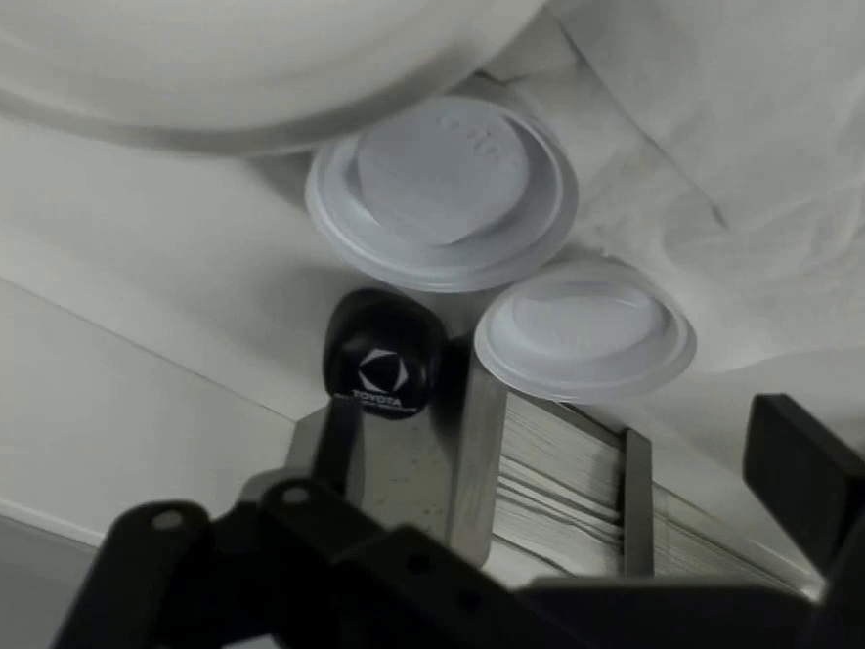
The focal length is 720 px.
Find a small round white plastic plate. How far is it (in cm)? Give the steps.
Pixel: (587, 341)
Endpoints: (484, 364), (678, 306)
Size in pixels = sqrt((678 - 484)**2 + (364 - 306)**2) = 202 px
Physical size ~ 8.8 cm
Distance = focal length * physical size / size in pixels = 720 * 8.8 / 202 = 31.4 cm
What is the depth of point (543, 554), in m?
0.330
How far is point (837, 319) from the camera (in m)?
0.294
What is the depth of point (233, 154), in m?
0.149
